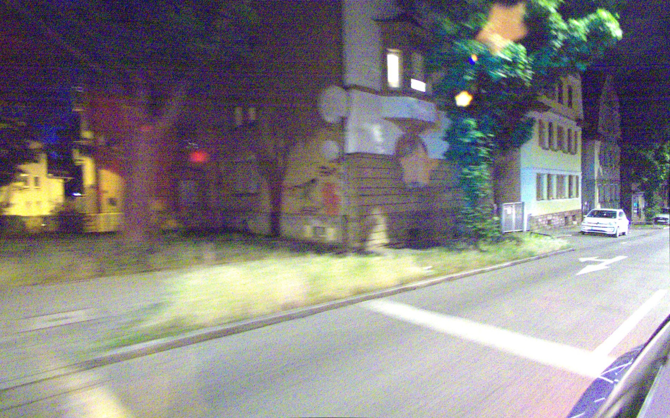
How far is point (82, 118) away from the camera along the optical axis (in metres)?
18.3

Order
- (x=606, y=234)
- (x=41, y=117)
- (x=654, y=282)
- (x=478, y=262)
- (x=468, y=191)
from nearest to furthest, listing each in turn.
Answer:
1. (x=654, y=282)
2. (x=478, y=262)
3. (x=468, y=191)
4. (x=41, y=117)
5. (x=606, y=234)

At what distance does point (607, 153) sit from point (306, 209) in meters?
30.5

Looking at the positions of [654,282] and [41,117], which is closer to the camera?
[654,282]

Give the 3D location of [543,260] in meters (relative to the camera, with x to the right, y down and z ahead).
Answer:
(5.87, 1.48, 9.57)

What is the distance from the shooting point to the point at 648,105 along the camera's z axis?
2724 centimetres

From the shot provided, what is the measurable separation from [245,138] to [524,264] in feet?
40.9

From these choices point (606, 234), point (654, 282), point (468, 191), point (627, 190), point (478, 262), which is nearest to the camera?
point (654, 282)

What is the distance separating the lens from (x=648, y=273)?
7791mm

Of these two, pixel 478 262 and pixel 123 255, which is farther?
pixel 478 262

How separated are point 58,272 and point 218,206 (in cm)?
1261

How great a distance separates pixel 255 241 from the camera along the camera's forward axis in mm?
11357

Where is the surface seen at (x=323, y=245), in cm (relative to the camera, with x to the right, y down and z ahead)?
(-20, 117, 1041)

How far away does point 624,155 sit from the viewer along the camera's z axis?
3371 centimetres

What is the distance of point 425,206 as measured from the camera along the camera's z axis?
13.0 metres

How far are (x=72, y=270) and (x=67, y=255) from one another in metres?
1.26

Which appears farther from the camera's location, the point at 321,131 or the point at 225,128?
the point at 225,128

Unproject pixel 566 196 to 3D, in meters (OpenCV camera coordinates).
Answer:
(15.72, -0.56, 23.05)

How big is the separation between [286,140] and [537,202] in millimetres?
15203

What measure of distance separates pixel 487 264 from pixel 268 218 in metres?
9.11

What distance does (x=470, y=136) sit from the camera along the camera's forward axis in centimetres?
918

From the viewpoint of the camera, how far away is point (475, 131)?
9115 mm

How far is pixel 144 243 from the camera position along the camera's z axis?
8595 millimetres
